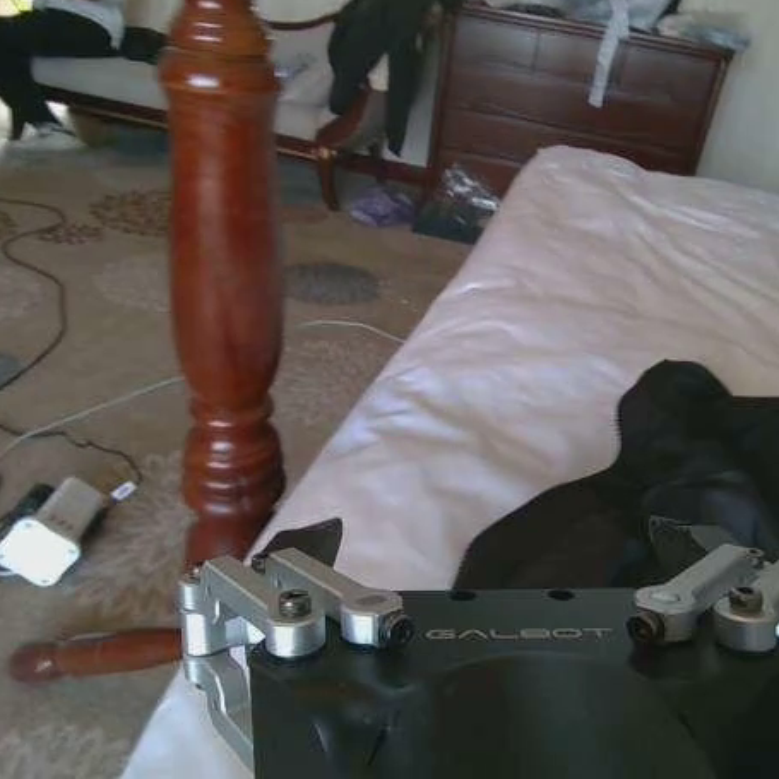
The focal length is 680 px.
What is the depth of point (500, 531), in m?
0.361
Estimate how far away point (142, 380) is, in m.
1.603
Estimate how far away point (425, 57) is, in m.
2.888
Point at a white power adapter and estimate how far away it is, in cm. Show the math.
Location: (41, 547)
Edge pixels: (33, 514), (80, 556)
Apparent span = √((80 - 33)² + (556 - 514)²) = 63 px
Real span ≈ 9.6 cm
Depth = focal length · real span / apparent span = 680 · 9.6 / 63 = 103.6 cm
